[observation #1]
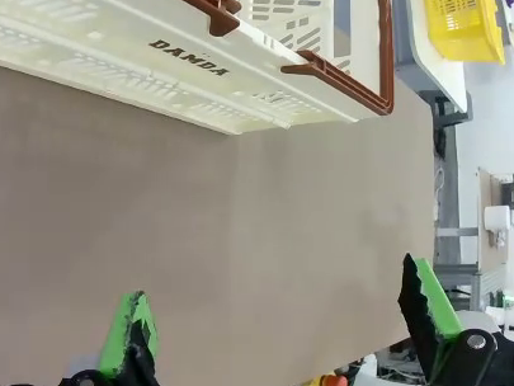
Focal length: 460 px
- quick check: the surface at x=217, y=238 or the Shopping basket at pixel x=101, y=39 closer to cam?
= Shopping basket at pixel x=101, y=39
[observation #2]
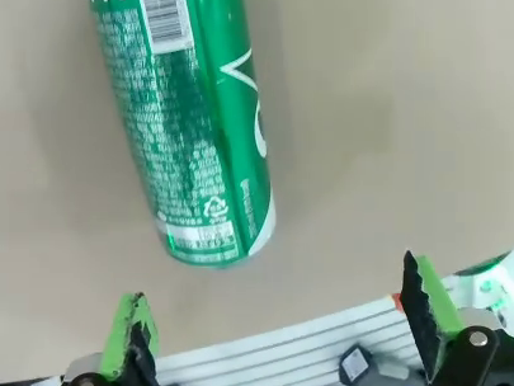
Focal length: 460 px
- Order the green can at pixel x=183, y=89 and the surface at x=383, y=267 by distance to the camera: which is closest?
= green can at pixel x=183, y=89
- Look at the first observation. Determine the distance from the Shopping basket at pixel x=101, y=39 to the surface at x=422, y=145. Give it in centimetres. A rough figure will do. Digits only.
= 97
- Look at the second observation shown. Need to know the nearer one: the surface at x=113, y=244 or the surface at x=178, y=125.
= surface at x=178, y=125
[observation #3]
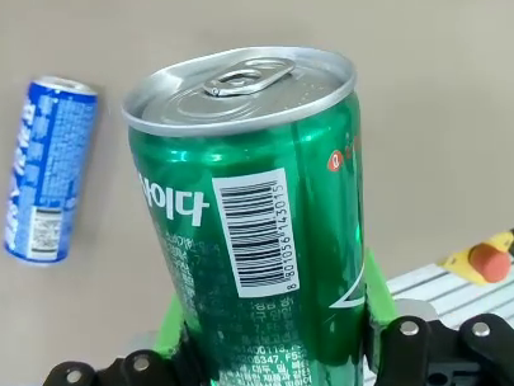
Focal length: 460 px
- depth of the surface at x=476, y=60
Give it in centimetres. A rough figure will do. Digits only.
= 36
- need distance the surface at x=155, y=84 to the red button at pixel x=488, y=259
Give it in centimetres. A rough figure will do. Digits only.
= 46
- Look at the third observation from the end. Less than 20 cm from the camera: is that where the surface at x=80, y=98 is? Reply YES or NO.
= NO.
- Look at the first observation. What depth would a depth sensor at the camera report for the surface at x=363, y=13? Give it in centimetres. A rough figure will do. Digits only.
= 44
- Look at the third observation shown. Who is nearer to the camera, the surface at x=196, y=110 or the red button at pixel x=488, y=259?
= surface at x=196, y=110
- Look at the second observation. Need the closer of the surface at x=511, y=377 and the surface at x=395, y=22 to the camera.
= surface at x=511, y=377
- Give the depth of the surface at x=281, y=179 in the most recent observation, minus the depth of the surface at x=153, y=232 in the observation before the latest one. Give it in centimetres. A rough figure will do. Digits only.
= -14
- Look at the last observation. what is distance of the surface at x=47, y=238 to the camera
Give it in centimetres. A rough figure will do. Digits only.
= 31
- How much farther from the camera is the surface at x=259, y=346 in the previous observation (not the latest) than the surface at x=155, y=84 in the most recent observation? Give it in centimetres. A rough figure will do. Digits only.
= 41
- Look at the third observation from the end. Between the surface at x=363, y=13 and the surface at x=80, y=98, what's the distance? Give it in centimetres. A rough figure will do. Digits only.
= 29
